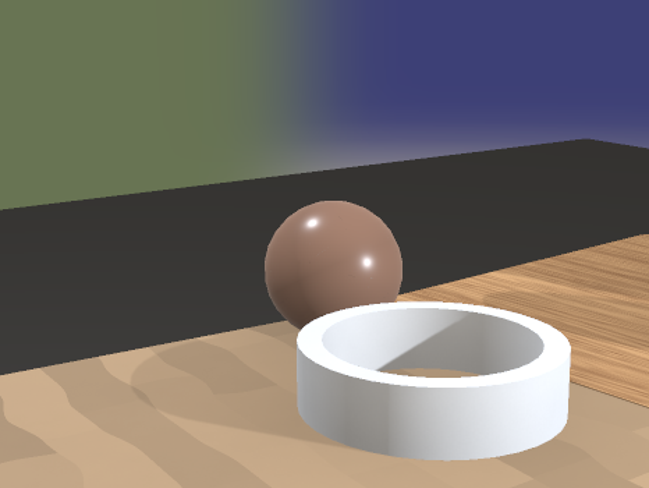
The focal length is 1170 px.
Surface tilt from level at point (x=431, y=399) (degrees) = 90
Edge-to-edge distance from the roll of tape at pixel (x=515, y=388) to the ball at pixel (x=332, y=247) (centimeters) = 1.0
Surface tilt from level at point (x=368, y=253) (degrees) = 63
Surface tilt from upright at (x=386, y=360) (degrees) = 0
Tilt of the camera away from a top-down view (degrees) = 76
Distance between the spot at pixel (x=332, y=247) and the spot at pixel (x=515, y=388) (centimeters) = 11.2
